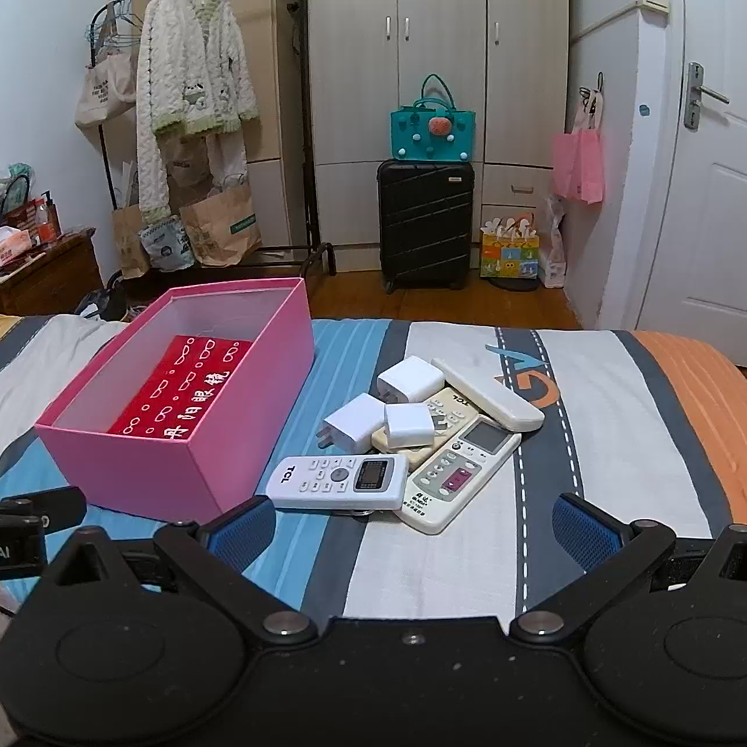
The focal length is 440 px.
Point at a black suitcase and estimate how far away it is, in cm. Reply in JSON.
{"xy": [425, 199], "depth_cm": 148.7}
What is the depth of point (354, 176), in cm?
159.2
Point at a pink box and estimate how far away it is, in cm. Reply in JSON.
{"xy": [201, 476], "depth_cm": 28.7}
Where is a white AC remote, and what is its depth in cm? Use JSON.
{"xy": [339, 481], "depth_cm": 35.7}
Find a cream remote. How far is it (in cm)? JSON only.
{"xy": [442, 486], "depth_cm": 36.2}
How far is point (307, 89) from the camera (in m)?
1.377
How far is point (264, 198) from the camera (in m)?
1.714
